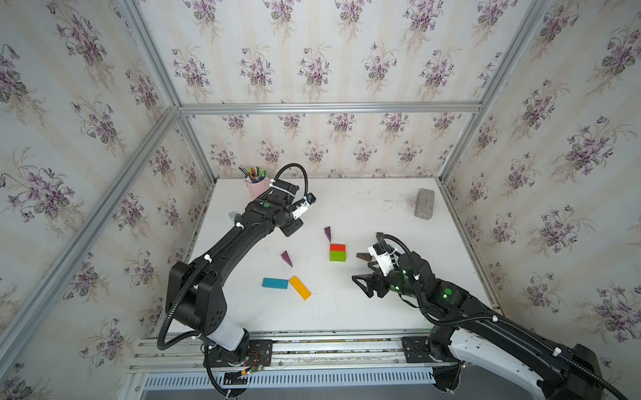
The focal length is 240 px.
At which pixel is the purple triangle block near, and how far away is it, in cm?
(285, 255), 93.1 cm
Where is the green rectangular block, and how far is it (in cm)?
(334, 255), 93.9 cm
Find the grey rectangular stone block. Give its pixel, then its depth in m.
(424, 205), 1.085 m
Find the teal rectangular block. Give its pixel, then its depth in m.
(282, 284), 0.885 m
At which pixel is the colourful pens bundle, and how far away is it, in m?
(256, 174), 1.091 m
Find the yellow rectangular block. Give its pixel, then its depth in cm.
(300, 288), 88.0 cm
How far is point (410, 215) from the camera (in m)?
1.091
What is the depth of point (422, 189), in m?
1.157
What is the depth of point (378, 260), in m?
0.675
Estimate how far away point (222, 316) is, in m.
0.484
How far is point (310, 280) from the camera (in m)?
0.903
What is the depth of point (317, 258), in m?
0.944
